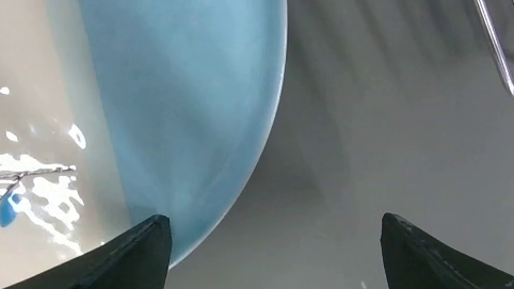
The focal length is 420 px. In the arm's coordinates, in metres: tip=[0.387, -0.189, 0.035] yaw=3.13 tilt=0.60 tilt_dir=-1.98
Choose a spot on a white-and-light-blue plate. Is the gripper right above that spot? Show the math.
White-and-light-blue plate: pixel (160, 54)
Where the gripper would land: (263, 207)
Error right in the picture ~ -0.035 m
Error up in the picture ~ 0.060 m
Picture right, in the arm's axes = (cos(yaw), sin(yaw)) = (cos(3.13), sin(3.13)) = (-1.000, 0.012)
Picture up, in the arm's axes = (-sin(yaw), cos(yaw)) = (-0.012, -1.000)
Move = error right * picture right + error up * picture up = -0.035 * (-1.000, 0.012) + 0.060 * (-0.012, -1.000) = (0.034, -0.060) m
Goal = tip + move = (0.387, -0.189) + (0.034, -0.060) = (0.421, -0.249) m
Distance to move = sqrt(0.034**2 + (-0.060)**2) = 0.069 m
Lined up (within 0.02 m)? 0.069 >= 0.02, so no
